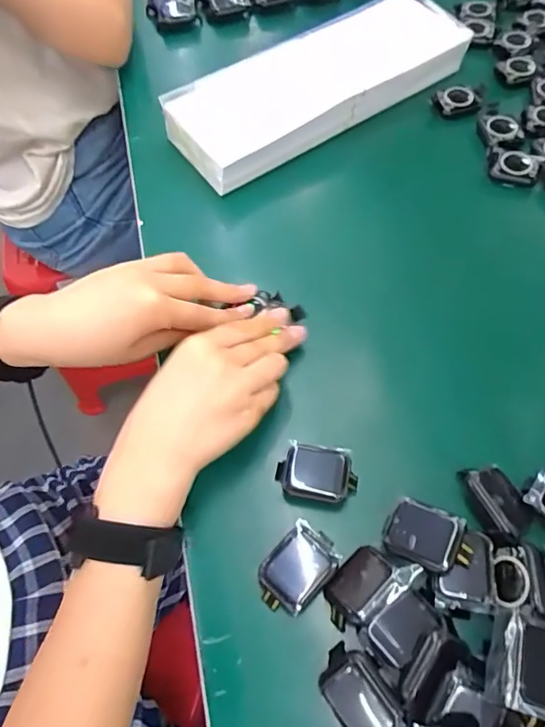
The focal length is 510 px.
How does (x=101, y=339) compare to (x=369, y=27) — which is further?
(x=369, y=27)

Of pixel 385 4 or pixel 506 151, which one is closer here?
pixel 506 151

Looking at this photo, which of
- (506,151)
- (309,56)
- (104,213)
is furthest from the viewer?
(104,213)

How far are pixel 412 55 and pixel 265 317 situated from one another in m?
0.350

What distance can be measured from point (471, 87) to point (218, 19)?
1.043ft

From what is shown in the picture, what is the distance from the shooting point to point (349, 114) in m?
0.499

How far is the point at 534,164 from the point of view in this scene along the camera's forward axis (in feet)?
1.537

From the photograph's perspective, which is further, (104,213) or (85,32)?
(104,213)

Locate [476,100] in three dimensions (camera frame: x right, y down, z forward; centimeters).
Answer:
(20.3, -26.2, 50.9)

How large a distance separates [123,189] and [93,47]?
0.699 ft

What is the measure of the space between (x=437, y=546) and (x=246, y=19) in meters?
0.630

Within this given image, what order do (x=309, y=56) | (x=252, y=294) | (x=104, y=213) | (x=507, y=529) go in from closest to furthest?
(x=507, y=529), (x=252, y=294), (x=309, y=56), (x=104, y=213)

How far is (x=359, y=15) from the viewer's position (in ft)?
1.782

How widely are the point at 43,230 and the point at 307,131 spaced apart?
44.9cm

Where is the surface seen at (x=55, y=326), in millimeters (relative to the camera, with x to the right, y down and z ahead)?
(-148, -26, 349)

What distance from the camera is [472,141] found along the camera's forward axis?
49.4 cm

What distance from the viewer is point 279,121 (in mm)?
572

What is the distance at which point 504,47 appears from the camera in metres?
0.545

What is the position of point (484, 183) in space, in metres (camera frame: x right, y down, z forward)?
(0.196, -0.166, 0.472)

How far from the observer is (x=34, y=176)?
661mm

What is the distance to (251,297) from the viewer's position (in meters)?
0.409

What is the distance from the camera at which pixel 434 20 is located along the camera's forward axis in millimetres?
532

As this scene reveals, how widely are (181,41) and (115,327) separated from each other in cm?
46.2
